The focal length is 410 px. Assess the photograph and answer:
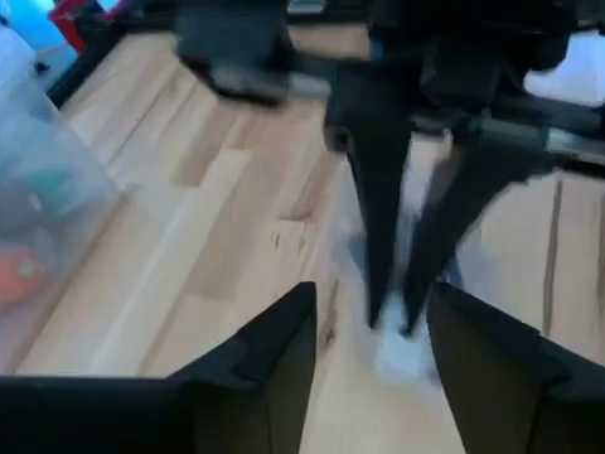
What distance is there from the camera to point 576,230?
0.29 m

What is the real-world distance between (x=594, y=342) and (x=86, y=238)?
429 millimetres

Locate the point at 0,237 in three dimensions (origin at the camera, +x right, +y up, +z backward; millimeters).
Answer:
(-250, -9, -349)

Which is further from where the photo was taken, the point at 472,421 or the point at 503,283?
the point at 503,283

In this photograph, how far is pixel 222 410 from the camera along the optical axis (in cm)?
4.3

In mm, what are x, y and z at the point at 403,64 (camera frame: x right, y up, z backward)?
(35, 55, -138)

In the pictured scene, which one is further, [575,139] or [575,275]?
[575,275]

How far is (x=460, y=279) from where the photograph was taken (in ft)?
0.95

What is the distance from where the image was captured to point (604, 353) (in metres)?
0.24

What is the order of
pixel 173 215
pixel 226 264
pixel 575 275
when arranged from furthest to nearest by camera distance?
pixel 173 215, pixel 226 264, pixel 575 275

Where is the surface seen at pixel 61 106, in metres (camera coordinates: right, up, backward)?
(-0.327, 0.164, -0.569)

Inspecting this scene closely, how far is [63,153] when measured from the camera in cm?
39.9

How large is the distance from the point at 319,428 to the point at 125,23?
647 millimetres

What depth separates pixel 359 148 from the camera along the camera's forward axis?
14.0cm

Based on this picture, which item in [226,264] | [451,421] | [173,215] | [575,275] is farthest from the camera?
[173,215]

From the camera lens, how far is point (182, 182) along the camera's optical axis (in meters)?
0.42

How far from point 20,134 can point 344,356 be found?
32.2 cm

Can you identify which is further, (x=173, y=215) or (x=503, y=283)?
(x=173, y=215)

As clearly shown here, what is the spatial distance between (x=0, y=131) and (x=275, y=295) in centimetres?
25.1

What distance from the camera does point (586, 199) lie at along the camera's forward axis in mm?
299

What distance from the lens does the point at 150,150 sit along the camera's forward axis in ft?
1.52

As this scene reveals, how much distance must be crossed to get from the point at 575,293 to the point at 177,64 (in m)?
0.53

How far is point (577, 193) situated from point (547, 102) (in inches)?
8.30
